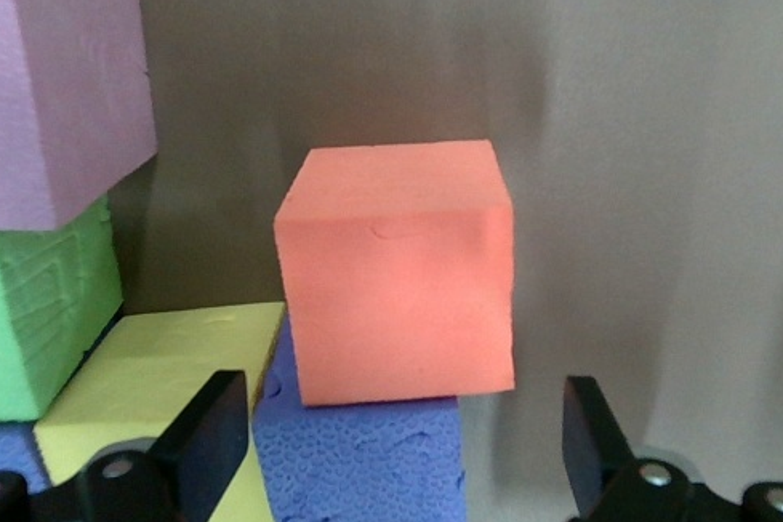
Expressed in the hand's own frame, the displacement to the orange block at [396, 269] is 0.2 centimeters left, 4.0 centimeters up and 0.5 centimeters back.
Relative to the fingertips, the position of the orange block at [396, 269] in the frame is higher.
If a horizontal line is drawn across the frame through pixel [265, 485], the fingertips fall above it.
